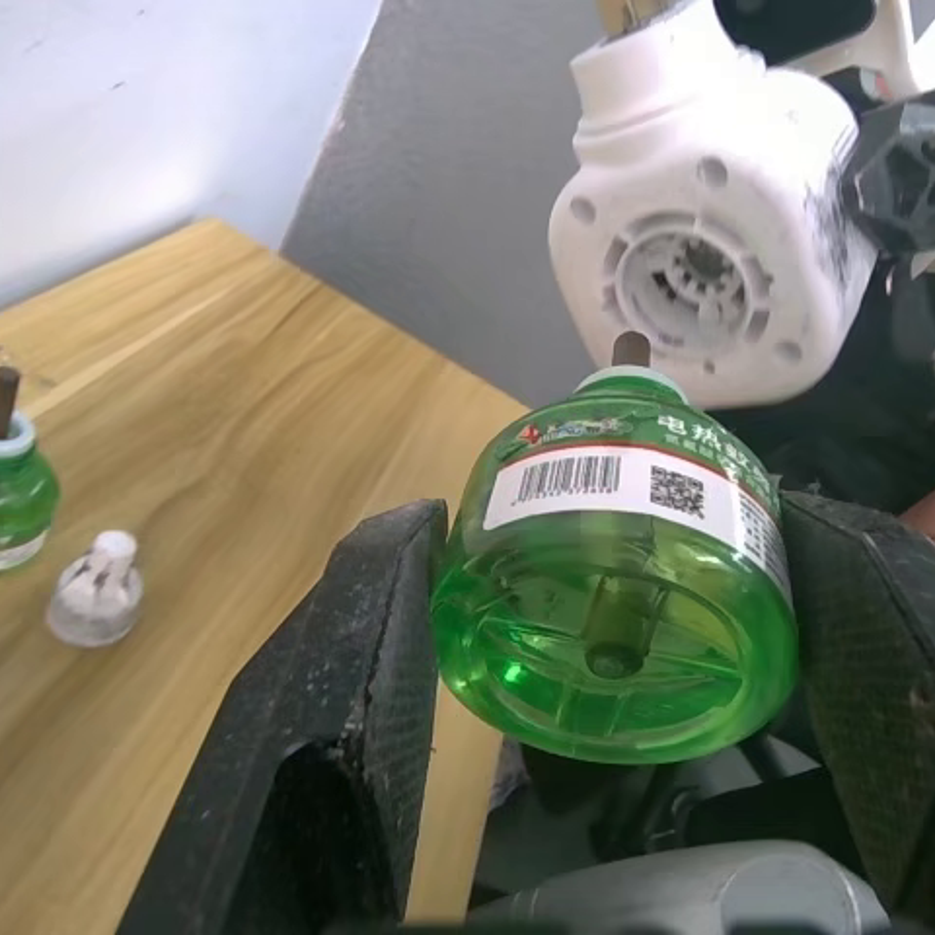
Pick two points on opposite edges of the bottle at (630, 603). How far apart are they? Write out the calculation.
Physical span ≈ 4.7 cm
Opposite edges: (486, 450), (753, 733)
Span in the image = √((753 − 486)² + (733 − 450)²) = 389 px
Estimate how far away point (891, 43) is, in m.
0.197
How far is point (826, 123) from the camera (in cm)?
13.8
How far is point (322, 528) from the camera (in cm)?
38.7
